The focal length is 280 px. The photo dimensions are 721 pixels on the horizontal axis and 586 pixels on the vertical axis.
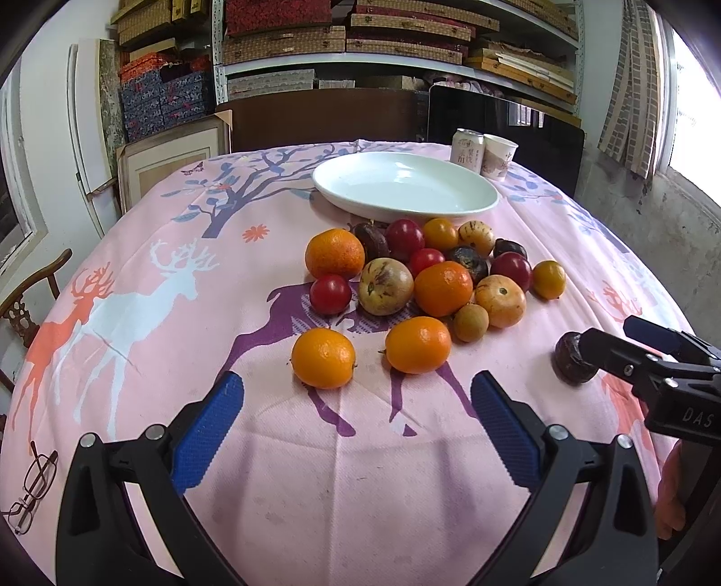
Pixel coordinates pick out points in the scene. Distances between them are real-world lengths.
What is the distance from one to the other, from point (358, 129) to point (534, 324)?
114.8cm

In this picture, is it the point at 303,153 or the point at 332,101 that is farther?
the point at 332,101

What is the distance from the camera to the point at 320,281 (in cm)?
19.8

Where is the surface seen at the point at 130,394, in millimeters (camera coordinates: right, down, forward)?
(-163, 71, 141)

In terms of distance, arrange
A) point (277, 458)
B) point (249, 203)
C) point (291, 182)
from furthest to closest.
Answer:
point (291, 182) > point (249, 203) > point (277, 458)

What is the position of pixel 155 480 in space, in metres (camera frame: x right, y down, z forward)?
(-0.049, 0.045, 0.043)

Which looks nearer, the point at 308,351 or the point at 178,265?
the point at 308,351

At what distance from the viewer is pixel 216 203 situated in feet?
1.193

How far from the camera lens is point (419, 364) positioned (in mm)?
157

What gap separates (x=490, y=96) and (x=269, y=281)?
50.51 inches

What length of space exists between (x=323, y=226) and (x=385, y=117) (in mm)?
1030

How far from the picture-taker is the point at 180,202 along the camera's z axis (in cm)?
37.3

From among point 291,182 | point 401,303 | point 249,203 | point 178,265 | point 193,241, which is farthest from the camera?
point 291,182

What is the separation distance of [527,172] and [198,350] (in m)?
0.709

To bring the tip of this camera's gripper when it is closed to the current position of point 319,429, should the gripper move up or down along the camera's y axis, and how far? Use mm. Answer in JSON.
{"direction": "down", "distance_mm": 40}

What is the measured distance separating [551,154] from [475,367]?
1.517 m

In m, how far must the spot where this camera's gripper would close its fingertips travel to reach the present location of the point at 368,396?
0.040

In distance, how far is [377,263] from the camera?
192 millimetres

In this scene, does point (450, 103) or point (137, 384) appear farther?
point (450, 103)

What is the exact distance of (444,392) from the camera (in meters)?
0.161

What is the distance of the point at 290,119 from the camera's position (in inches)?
39.11

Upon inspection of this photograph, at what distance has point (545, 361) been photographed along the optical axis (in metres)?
0.173

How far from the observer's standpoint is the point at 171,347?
176 millimetres

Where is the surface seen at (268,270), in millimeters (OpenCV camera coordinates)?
(-80, -24, 245)

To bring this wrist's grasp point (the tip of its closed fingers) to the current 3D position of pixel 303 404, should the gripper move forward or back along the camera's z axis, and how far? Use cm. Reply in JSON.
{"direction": "forward", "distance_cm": 2.4}

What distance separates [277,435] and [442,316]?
0.465ft

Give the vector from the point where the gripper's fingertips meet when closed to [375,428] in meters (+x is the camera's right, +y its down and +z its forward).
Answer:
(0.011, 0.040, 0.013)
